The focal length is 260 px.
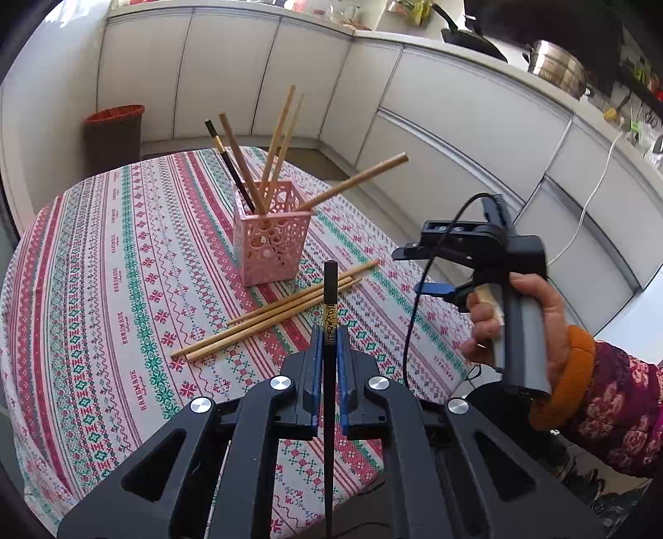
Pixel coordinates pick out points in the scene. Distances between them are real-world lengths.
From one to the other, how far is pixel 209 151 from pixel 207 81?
712 millimetres

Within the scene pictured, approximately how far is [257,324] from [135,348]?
13.6 centimetres

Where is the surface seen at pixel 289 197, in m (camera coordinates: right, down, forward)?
(-0.049, -0.087, 0.288)

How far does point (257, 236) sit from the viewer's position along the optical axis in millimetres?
239

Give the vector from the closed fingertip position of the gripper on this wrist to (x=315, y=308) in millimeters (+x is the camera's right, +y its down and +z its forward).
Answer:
(-18, 9, 167)

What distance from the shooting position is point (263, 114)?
1.075 m

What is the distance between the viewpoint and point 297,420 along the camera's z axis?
0.215ft

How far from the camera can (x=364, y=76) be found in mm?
938

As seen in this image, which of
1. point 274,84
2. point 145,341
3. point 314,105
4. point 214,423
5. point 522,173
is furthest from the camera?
point 314,105

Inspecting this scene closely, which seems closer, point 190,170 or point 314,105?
point 190,170

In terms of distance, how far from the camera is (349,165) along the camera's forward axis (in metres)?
1.216

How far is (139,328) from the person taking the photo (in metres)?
0.206

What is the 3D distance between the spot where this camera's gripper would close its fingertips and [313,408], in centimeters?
6.0

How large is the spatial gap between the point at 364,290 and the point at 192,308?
21.8cm

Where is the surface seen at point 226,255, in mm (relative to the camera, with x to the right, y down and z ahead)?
(-136, -21, 315)

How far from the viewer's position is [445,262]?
874 mm

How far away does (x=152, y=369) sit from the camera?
185 millimetres

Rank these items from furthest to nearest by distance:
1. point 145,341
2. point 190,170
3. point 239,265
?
point 190,170, point 239,265, point 145,341

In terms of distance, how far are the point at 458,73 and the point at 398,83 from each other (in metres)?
0.287

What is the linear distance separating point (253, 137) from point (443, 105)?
3.047 feet

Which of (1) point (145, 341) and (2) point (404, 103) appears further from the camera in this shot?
(2) point (404, 103)

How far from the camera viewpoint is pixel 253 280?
0.286 meters

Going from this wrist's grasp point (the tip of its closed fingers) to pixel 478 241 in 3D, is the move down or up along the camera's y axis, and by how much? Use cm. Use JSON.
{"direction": "up", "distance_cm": 6.3}

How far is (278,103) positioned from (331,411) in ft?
4.405

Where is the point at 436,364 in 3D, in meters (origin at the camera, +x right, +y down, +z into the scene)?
(0.133, 0.117, 0.289)

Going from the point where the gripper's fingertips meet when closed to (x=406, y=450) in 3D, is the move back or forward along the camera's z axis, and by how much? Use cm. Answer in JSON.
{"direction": "back", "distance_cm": 7.9}
